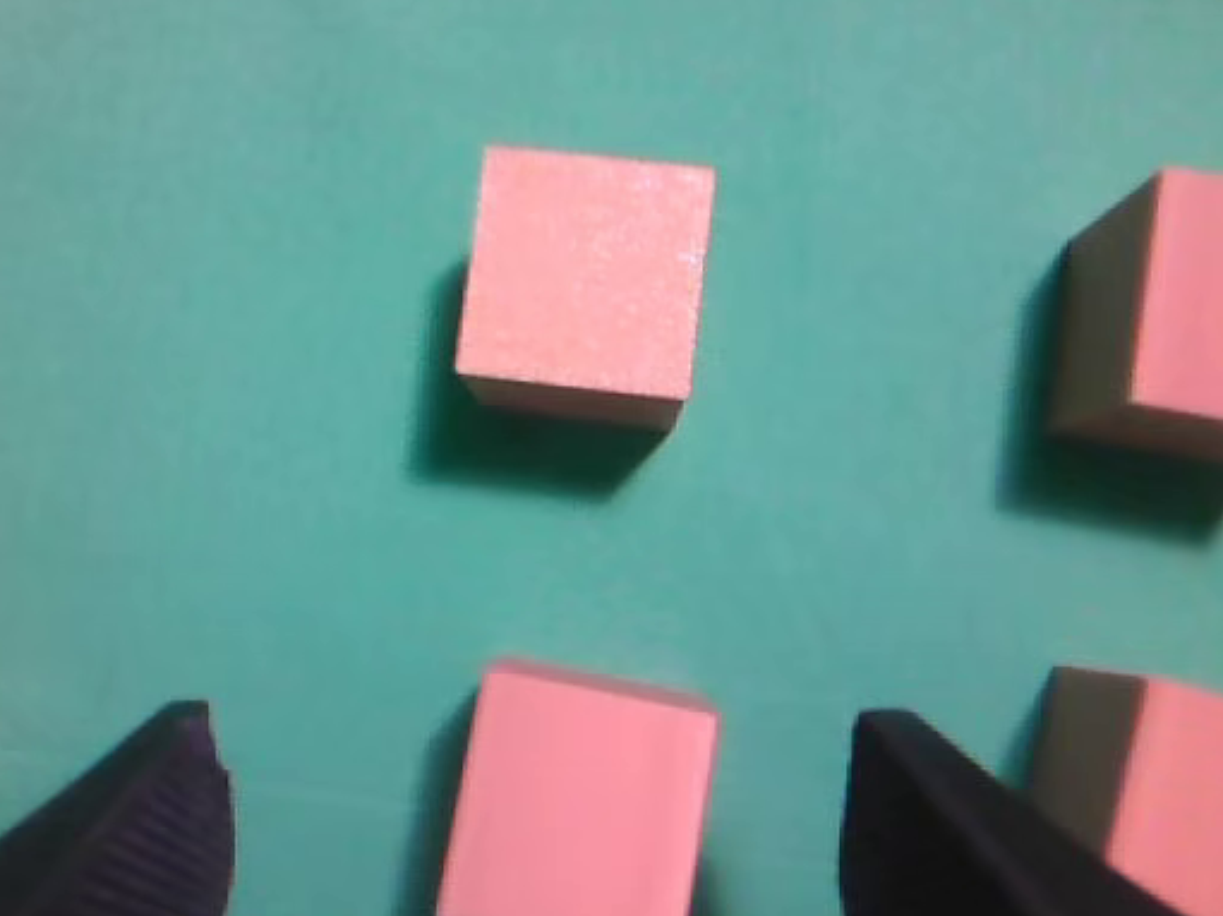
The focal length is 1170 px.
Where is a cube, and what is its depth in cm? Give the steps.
Pixel: (576, 814)
Endpoints: (459, 792), (701, 840)
Size in pixels = sqrt((701 - 459)^2 + (840 - 792)^2) = 247 px
Physical size: about 3.0 cm
Distance from the camera = focal length * physical size / size in pixels = 1170 * 3.0 / 247 = 14.2 cm
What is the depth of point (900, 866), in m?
0.10
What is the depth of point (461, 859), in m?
0.14
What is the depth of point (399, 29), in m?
0.19
